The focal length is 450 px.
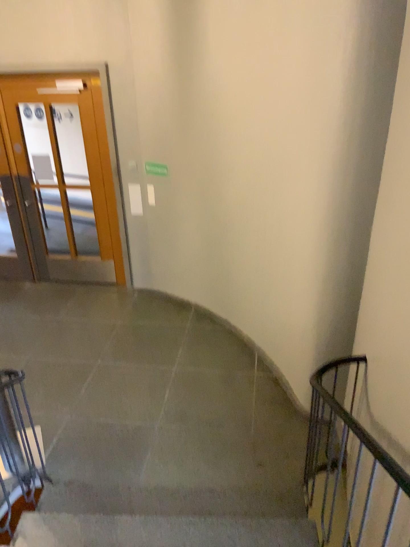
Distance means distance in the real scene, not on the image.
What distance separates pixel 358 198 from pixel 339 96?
0.59 meters

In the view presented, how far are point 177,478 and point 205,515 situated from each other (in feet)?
1.44

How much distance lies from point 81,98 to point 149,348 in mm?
2617

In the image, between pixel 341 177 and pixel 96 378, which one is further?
pixel 96 378

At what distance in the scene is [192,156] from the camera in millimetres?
4254

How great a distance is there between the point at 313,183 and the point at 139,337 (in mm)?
2480

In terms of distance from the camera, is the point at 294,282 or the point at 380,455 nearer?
the point at 380,455

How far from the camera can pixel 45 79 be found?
4.53 metres

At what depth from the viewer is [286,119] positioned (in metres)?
3.07

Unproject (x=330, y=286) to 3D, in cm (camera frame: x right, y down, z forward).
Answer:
(84, 12, 299)

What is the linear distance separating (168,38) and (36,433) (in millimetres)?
3346

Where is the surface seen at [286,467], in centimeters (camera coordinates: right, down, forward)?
(57, 138, 313)

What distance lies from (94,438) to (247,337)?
171 cm

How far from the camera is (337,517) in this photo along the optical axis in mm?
2359

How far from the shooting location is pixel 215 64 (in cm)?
367

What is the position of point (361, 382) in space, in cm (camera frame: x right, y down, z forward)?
(91, 67, 264)

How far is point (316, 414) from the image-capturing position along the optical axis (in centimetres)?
263

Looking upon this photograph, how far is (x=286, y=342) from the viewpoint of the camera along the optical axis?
3668mm

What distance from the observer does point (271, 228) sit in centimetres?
358

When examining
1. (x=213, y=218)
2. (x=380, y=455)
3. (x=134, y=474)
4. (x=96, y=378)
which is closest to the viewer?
(x=380, y=455)

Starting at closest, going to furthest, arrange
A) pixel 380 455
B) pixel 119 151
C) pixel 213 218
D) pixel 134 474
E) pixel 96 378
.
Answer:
pixel 380 455, pixel 134 474, pixel 96 378, pixel 213 218, pixel 119 151

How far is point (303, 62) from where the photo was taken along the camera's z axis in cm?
277

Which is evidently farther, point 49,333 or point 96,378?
point 49,333
